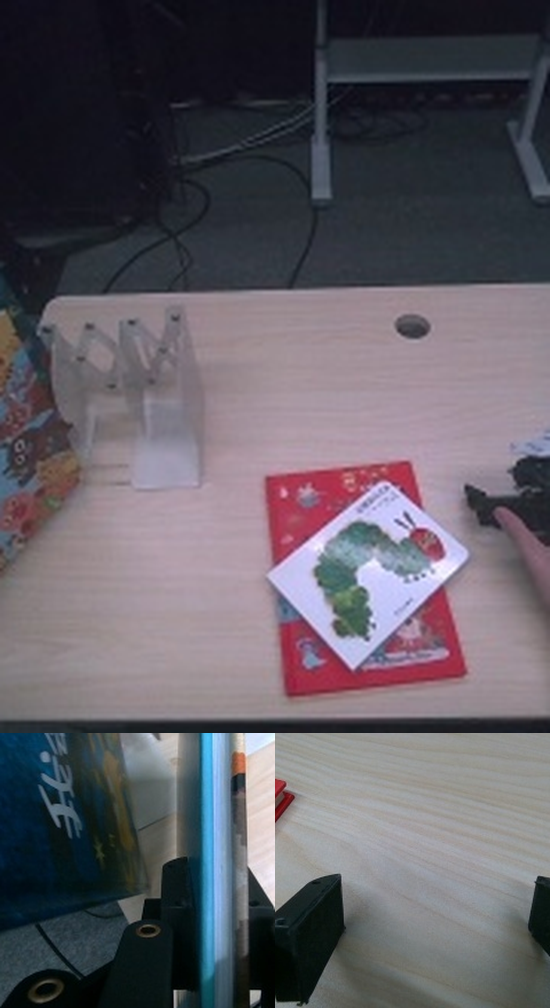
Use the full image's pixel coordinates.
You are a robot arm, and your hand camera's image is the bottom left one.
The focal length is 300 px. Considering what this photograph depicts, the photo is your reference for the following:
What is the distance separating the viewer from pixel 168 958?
0.064 metres

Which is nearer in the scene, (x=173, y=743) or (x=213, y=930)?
(x=213, y=930)

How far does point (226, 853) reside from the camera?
0.066 meters

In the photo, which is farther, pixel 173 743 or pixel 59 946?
pixel 59 946

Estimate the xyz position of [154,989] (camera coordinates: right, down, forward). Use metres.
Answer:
(0.003, 0.022, 0.056)

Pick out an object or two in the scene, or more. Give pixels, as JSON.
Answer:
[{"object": "dark blue book", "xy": [7, 800]}]

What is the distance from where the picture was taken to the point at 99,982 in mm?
69

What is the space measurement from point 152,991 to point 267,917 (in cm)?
4.0

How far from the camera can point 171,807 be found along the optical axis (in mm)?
344

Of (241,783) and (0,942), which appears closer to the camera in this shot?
(241,783)

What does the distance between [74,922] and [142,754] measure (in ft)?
2.513

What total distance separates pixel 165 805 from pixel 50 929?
0.790 meters

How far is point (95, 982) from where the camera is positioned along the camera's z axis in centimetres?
6.8

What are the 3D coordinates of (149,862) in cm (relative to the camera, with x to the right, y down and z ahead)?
(1.4, -0.9, 34.3)

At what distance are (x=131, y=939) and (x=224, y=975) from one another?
23 mm

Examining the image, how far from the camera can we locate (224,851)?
0.066 m

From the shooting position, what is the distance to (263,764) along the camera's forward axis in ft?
1.128

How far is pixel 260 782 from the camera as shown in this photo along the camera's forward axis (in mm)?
342
